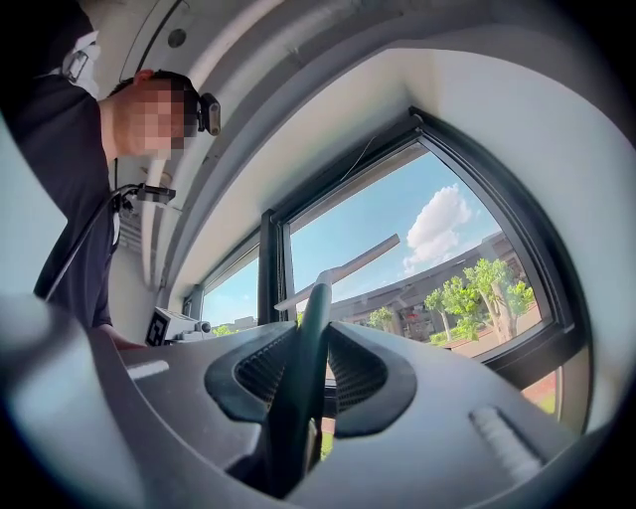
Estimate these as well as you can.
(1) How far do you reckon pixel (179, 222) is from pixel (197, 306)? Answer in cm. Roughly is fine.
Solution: 109
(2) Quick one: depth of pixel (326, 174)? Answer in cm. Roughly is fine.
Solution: 59
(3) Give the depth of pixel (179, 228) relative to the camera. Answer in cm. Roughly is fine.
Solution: 107
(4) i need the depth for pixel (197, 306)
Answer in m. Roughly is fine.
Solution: 1.50
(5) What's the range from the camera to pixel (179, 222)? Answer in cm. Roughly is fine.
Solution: 101
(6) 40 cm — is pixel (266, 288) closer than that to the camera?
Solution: Nope.
